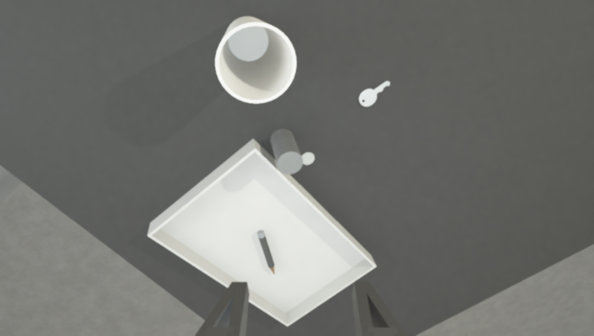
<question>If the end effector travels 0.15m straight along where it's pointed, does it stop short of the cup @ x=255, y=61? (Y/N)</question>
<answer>Y</answer>
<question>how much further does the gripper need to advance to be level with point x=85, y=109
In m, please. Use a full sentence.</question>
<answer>To be level with point x=85, y=109, the gripper must still advance 0.309m.</answer>
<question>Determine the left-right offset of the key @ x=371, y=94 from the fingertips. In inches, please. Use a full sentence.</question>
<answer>Taken left-right from the claw, the key @ x=371, y=94 is located 3.7in right.</answer>
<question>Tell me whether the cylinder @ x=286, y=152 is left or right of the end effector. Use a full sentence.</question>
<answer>The lateral correction needed for the cylinder @ x=286, y=152 is to the left.</answer>
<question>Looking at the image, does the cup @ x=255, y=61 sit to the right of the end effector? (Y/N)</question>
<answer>N</answer>
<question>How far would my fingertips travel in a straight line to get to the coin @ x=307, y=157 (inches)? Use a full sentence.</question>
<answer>The coin @ x=307, y=157 sits 16.1in from the gripper's fingertips.</answer>
